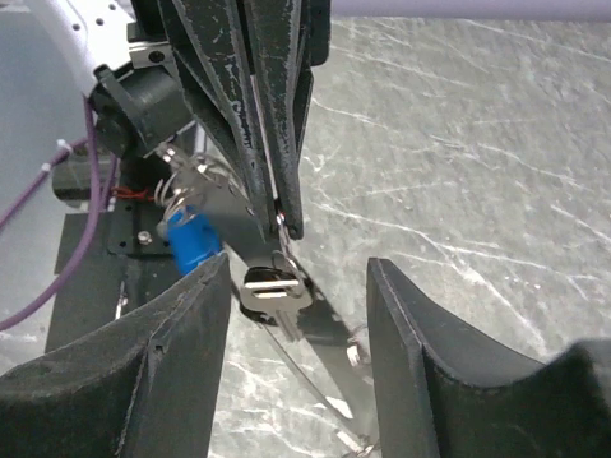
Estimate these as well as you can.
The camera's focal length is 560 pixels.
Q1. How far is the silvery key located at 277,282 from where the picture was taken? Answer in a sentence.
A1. The silvery key located at 277,282 sits about 196 millimeters away.

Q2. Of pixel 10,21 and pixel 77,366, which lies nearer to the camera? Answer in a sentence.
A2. Pixel 77,366 sits closer.

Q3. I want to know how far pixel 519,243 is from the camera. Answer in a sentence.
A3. I'd say 553 millimeters.

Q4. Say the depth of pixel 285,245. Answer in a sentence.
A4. It's 179 millimeters away.

